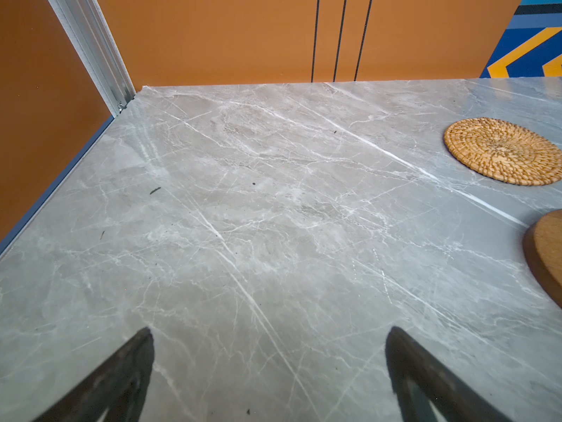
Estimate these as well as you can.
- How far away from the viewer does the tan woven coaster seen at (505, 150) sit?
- Approx. 0.259 meters
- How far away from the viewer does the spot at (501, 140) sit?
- Approx. 0.271 meters
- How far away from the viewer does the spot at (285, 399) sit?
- Approx. 0.136 meters
